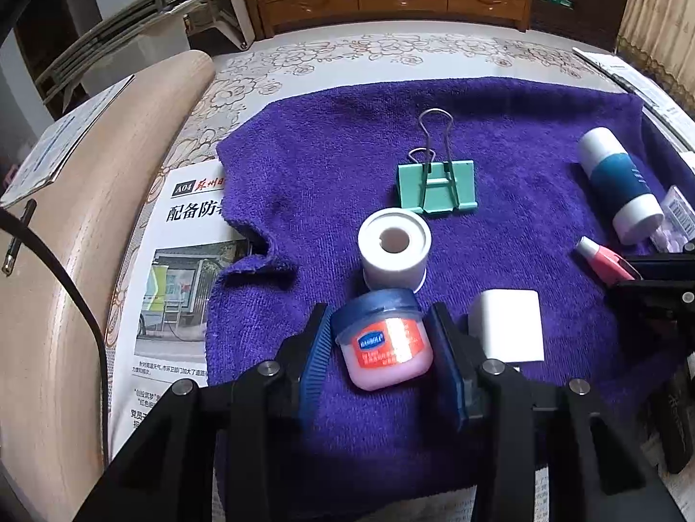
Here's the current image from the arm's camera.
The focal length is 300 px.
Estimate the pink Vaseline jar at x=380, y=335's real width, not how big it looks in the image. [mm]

I'd put it at 32 mm.

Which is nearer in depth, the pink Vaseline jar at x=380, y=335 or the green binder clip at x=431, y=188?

It looks like the pink Vaseline jar is nearer.

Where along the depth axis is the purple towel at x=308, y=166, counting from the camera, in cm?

16.9 cm.

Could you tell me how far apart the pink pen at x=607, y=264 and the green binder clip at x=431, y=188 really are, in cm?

10.5 cm

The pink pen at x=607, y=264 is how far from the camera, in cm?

Estimated at 12.2 cm.

